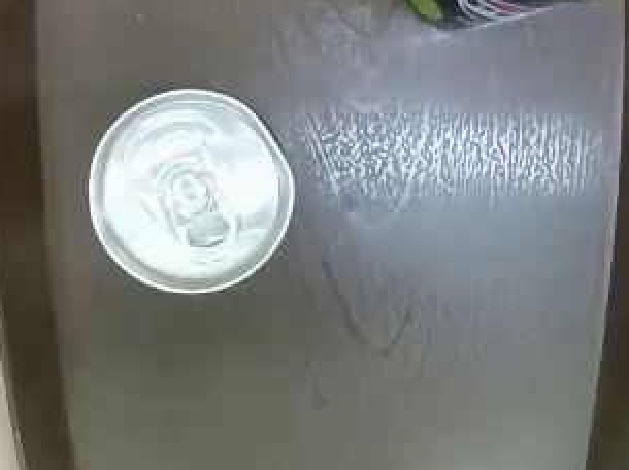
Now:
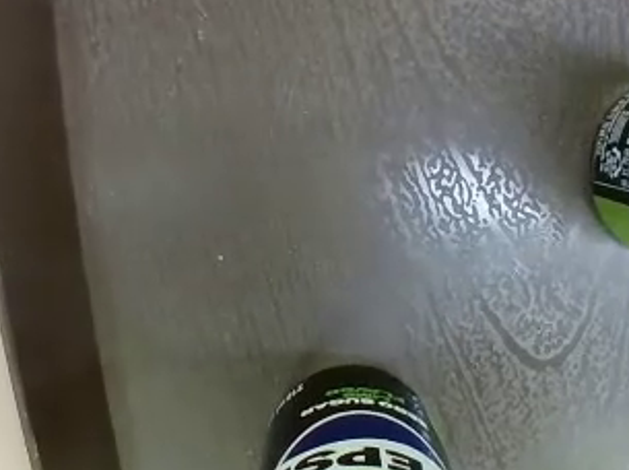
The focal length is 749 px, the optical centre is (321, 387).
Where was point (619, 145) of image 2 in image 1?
out of view
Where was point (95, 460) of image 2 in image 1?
[22, 173]
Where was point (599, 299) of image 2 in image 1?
[410, 65]
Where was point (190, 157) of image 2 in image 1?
out of view
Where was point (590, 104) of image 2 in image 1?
out of view
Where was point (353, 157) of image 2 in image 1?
out of view
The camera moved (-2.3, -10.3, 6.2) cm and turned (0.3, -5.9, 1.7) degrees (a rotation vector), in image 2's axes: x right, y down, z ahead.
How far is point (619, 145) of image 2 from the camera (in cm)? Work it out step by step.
Match in image 1: out of view, so can't triangulate
Estimated depth ~ 17.4 cm
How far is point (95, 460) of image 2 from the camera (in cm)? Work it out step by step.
Match in image 1: (22, 173)
Lens distortion: too large to triangulate
Estimated depth ~ 22.3 cm
